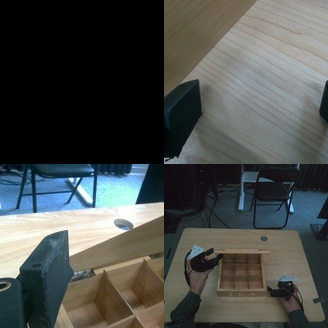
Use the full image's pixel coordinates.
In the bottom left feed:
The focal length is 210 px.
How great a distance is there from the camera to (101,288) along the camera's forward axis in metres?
0.278

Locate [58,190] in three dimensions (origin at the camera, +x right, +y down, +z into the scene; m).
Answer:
(-0.204, -0.490, 1.847)

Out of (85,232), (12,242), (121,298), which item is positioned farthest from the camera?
(85,232)

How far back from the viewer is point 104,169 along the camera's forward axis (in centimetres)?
233.2

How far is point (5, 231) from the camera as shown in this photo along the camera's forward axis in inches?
16.37

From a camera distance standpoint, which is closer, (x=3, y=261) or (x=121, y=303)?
(x=121, y=303)

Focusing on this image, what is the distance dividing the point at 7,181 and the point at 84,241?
166.6 centimetres

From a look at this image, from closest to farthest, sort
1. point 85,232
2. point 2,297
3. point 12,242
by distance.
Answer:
point 2,297 → point 12,242 → point 85,232

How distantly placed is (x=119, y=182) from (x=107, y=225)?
1.931 m

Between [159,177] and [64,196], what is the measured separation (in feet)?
2.614

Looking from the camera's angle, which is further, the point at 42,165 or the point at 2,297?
the point at 42,165

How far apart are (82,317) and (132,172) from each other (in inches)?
101.51

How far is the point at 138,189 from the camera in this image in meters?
2.219

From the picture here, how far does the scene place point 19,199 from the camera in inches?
58.25

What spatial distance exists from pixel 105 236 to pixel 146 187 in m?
1.165

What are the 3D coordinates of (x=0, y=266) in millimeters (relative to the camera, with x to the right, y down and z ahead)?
(-127, 33, 345)

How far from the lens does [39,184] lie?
1870 millimetres

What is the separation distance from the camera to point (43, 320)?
3.04 inches

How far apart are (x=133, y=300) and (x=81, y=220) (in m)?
0.238

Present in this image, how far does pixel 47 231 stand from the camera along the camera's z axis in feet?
1.432

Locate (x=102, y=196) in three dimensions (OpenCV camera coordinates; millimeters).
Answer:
(203, -470, 1937)

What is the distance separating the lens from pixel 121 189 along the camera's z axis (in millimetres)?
2132

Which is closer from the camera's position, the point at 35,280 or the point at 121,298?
the point at 35,280
